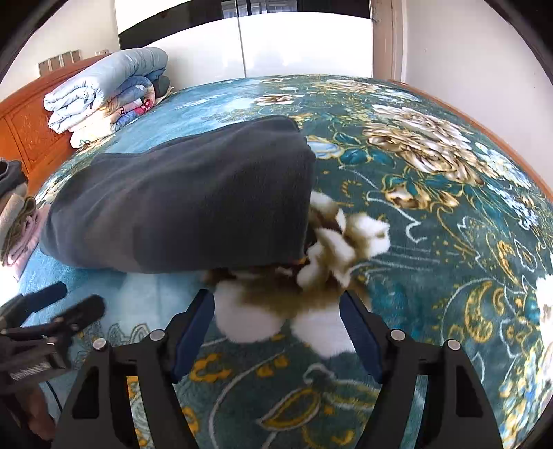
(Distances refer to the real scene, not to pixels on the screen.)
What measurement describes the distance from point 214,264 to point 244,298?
3.1 centimetres

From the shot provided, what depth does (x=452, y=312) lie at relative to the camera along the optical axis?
10.6 centimetres

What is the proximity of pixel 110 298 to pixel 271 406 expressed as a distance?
162 mm

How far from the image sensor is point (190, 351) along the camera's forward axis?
0.074 metres

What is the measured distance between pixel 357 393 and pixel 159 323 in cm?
13.7

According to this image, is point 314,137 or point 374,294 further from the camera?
point 314,137

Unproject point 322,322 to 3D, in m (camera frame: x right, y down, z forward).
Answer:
(0.027, 0.052, 0.119)

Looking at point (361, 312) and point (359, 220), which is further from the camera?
point (359, 220)

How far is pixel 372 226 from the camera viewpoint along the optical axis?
0.164 m

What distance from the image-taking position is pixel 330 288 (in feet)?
0.437

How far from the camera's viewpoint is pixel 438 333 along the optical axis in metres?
0.099

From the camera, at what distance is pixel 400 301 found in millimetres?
120

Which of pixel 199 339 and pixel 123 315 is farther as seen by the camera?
pixel 123 315

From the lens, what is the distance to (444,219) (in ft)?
0.525

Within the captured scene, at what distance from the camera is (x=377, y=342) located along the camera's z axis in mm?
69

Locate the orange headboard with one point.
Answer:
(23, 128)

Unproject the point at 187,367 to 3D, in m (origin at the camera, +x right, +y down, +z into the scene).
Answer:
(-0.036, 0.052, 0.067)

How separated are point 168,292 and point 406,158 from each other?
30.8 cm
